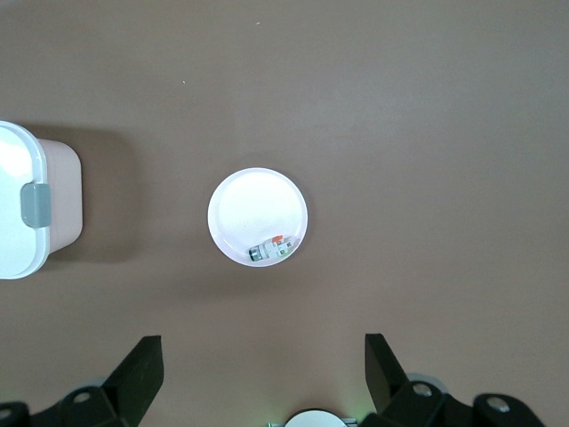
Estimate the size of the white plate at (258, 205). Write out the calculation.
Physical span: about 18.4 cm
Edges: (208, 217), (307, 217)
Span in pixels = 307 - 208 = 99 px
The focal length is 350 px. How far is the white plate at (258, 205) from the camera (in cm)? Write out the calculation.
Depth = focal length * physical span / span in pixels = 350 * 18.4 / 99 = 65.1 cm
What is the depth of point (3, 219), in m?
0.505
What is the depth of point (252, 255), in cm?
63.6
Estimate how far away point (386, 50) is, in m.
0.601
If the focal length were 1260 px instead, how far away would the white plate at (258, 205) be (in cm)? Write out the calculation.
Depth = focal length * physical span / span in pixels = 1260 * 18.4 / 99 = 234.2 cm
